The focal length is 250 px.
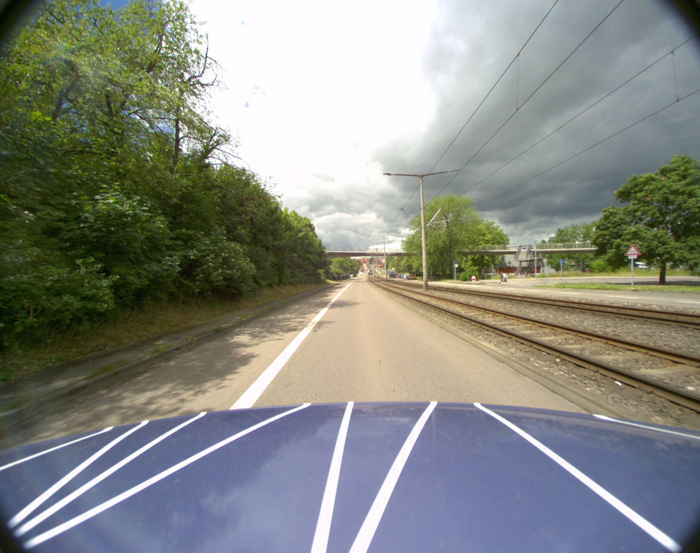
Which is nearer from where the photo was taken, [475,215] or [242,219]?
[242,219]

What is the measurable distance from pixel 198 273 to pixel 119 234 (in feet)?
10.9

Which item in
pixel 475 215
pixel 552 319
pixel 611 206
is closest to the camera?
pixel 552 319

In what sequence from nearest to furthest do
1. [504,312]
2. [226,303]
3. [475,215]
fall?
[504,312], [226,303], [475,215]

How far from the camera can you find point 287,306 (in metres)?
14.2

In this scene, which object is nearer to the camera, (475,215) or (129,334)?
(129,334)

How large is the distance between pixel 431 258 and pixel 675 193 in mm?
31443

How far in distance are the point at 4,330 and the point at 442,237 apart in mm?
49660

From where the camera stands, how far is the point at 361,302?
49.7ft

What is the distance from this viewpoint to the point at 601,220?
25.7 meters

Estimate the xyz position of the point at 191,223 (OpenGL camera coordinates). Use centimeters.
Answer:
(-607, 209, -931)

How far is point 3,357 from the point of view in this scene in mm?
4185

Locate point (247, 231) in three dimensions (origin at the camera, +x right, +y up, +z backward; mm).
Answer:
(-5909, 2722, -13929)

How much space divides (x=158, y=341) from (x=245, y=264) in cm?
572

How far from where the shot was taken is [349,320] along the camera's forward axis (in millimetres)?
9232

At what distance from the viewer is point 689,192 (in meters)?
20.4

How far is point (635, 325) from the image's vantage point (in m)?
6.55

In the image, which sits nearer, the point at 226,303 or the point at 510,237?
the point at 226,303

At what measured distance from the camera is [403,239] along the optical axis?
55.5 metres

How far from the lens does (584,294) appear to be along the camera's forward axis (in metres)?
15.4

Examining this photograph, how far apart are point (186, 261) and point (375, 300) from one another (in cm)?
1078

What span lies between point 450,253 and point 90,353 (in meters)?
51.8

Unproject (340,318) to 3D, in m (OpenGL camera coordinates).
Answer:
(-0.41, -1.58, -9.83)
